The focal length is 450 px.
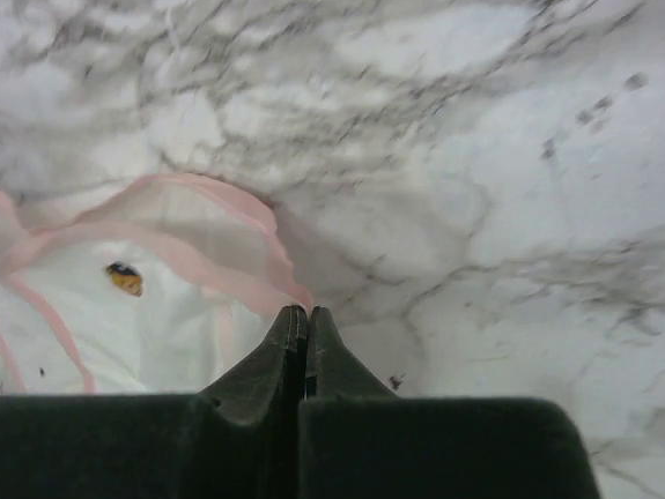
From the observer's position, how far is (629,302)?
7.00 inches

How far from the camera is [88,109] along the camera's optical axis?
0.800ft

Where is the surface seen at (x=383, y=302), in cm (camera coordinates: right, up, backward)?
(2.4, -2.4, -21.1)

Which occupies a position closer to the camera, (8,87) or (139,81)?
(139,81)

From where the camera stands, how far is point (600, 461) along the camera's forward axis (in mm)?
193

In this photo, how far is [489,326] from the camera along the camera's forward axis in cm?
19.7

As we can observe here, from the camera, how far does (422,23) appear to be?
0.18 metres

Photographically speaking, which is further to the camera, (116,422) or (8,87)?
(8,87)

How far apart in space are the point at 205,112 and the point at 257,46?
0.133ft

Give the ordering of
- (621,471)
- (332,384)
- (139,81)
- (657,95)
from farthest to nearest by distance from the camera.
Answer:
(139,81), (621,471), (657,95), (332,384)

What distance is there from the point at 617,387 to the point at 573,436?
18.9 cm

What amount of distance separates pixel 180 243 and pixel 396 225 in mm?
103

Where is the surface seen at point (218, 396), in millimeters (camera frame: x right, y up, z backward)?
(-19, -25, -75)

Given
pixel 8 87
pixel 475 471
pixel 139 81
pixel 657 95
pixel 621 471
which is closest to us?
pixel 475 471

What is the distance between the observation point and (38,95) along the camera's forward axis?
9.96 inches

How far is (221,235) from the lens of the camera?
21.8 cm

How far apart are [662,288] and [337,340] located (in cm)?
14.1

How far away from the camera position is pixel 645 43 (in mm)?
161

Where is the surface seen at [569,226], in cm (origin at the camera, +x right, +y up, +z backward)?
(9.4, 0.9, -18.0)

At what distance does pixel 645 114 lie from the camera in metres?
0.17

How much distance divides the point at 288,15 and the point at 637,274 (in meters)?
0.18

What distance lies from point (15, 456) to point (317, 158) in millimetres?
187

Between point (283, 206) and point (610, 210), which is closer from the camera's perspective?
point (610, 210)
